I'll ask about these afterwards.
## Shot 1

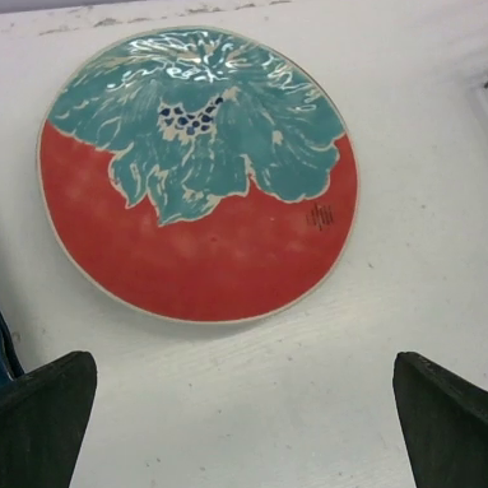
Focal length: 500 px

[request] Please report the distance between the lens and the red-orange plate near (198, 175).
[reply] 343 mm
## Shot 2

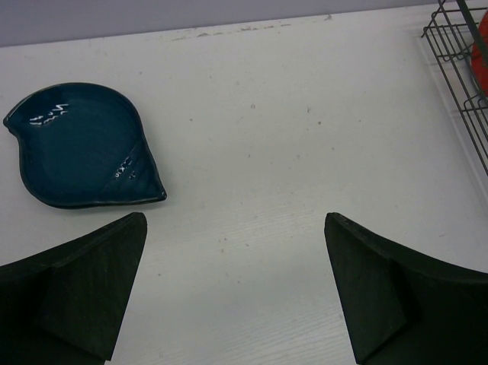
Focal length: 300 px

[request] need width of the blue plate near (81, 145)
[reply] 149 mm
